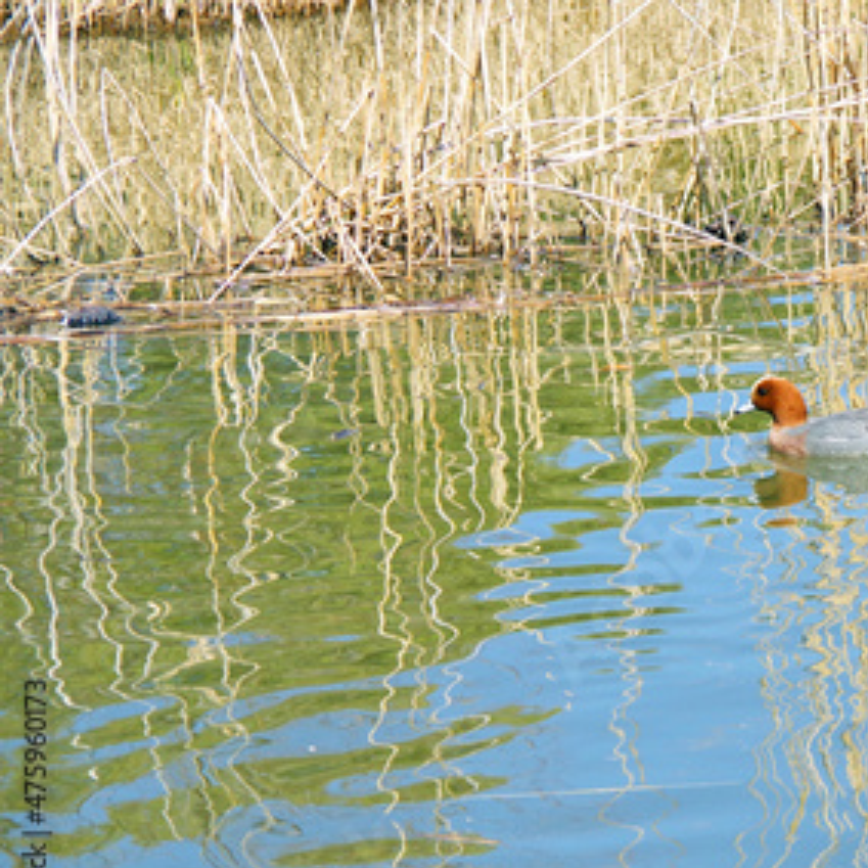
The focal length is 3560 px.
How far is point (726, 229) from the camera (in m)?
21.156
